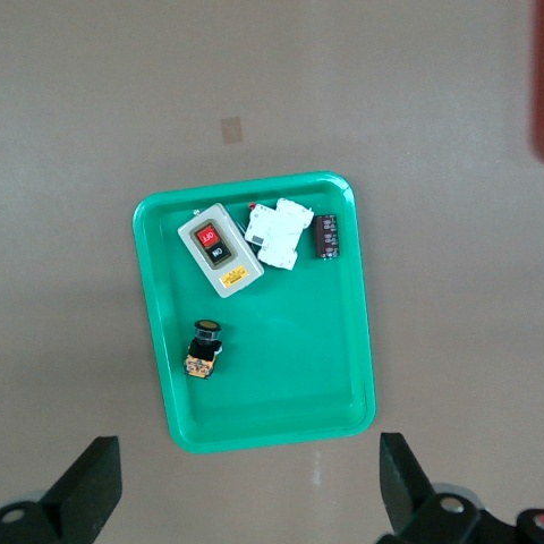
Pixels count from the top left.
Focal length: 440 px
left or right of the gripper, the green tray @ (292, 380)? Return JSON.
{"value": "right"}

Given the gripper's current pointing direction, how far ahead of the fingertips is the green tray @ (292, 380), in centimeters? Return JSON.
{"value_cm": 40.4}

